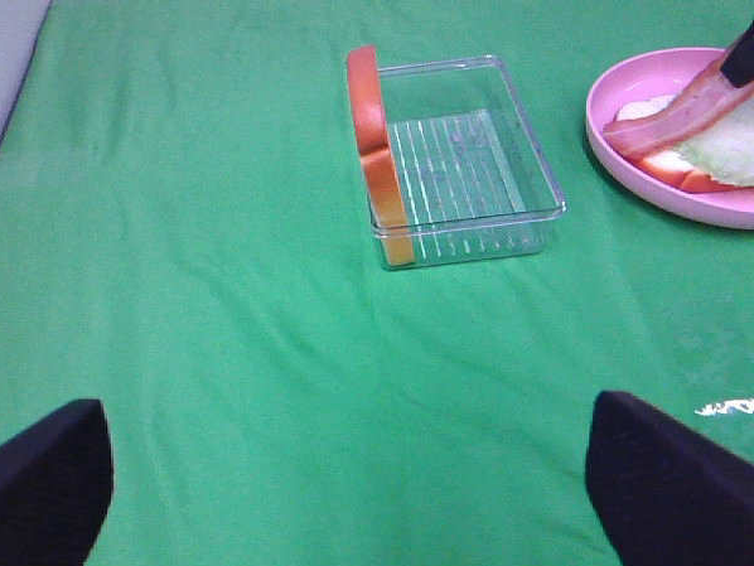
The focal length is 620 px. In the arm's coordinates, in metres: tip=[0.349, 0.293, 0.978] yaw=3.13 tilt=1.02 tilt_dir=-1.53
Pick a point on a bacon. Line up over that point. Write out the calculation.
Bacon: pixel (710, 95)
Where the gripper would land: below the image
Gap right in the image ≈ 0.250 m
Gap up in the image ≈ 0.328 m
Image right, in the arm's axes = (cos(yaw), sin(yaw)) = (cos(3.13), sin(3.13)) = (-1.000, 0.012)
Image up, in the arm's axes = (-sin(yaw), cos(yaw)) = (-0.012, -1.000)
Move = gap right · image right + gap up · image up = 0.250 · (-1.000, 0.012) + 0.328 · (-0.012, -1.000) = (-0.254, -0.325) m
Target = tip + move = (0.349, 0.293) + (-0.254, -0.325) = (0.095, -0.032) m
Distance to move = √((-0.254)² + (-0.325)²) = 0.412 m
Lined up already (within 0.02 m)? 0.412 ≥ 0.02, so no
